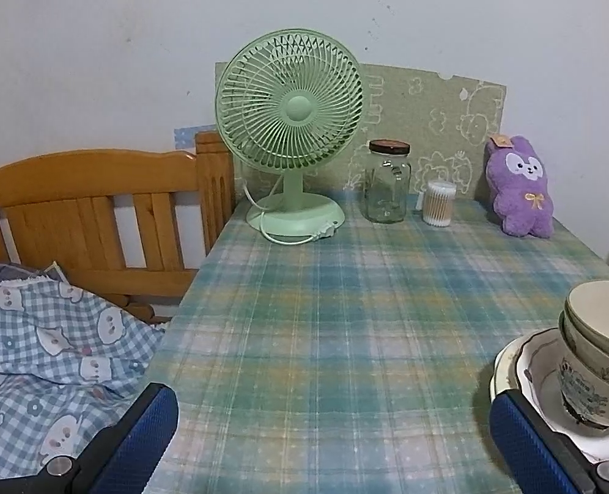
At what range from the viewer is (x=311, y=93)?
47.4 cm

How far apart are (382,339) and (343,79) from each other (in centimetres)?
34.6

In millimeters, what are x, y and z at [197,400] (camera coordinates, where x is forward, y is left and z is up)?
(300, 96, -132)

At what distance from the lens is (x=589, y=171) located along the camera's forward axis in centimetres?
70.8

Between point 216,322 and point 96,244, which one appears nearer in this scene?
point 216,322

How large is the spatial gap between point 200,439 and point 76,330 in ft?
2.064

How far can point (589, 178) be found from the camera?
2.346 feet

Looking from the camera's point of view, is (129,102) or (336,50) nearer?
(336,50)

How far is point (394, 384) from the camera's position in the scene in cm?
31.8

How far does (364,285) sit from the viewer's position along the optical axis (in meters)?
0.475

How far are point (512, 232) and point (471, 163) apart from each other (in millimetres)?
187

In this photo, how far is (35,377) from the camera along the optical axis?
0.533m

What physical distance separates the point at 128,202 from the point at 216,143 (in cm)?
26.0

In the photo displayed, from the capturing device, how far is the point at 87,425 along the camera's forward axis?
1.385 ft

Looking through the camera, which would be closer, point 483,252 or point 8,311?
point 483,252

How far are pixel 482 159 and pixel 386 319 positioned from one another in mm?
509

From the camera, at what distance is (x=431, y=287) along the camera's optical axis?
0.472 meters

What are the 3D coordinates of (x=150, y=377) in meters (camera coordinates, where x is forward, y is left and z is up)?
(0.322, 0.149, -0.121)

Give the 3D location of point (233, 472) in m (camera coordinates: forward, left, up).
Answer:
(0.238, 0.055, -0.164)

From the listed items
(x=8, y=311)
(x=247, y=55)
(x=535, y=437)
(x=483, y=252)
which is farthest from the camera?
(x=8, y=311)

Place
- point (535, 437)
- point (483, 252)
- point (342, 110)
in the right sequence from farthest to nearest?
point (483, 252), point (342, 110), point (535, 437)

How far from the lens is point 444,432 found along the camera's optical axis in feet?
0.874

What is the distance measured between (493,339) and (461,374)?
0.249 ft
